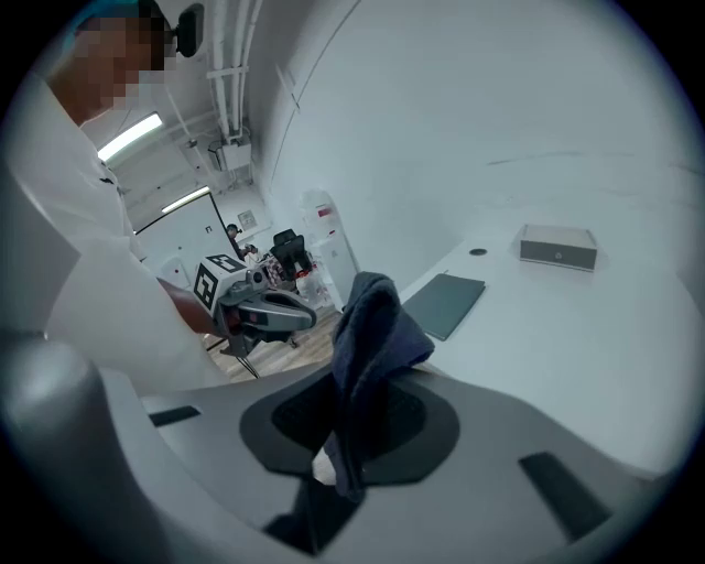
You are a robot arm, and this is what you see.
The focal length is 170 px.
Q: Need depth of the blue cloth at column 375, row 321 from the camera.
a. 3.5 centimetres
b. 2.2 centimetres
c. 9.0 centimetres
d. 5.6 centimetres
A: c
Q: Need depth of pixel column 357, row 239 from the camera.
a. 139.2 centimetres
b. 77.5 centimetres
A: a
Q: Need depth of pixel column 351, row 169 from the camera.
a. 57.7 centimetres
b. 102.9 centimetres
A: b
Q: Need depth of pixel column 348, row 257 from the camera.
a. 324.7 centimetres
b. 668.4 centimetres
c. 157.8 centimetres
A: c
Q: Need depth of pixel column 432, row 185 from the camera.
a. 46.3 centimetres
b. 68.2 centimetres
A: b
Q: Need depth of pixel column 349, row 204 from the camera.
a. 65.9 centimetres
b. 234.0 centimetres
c. 124.2 centimetres
d. 440.9 centimetres
A: c
Q: Depth of pixel column 423, row 381 from the viewer?
a. 7.0 centimetres
b. 13.4 centimetres
c. 25.7 centimetres
A: a
